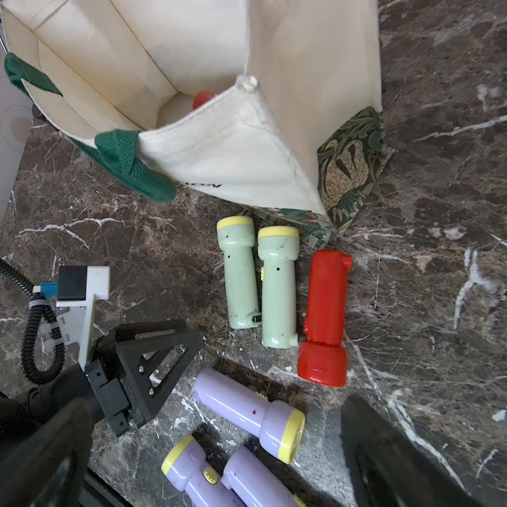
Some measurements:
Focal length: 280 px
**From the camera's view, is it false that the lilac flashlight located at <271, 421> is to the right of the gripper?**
no

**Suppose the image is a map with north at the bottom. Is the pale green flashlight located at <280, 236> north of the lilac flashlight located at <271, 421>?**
no

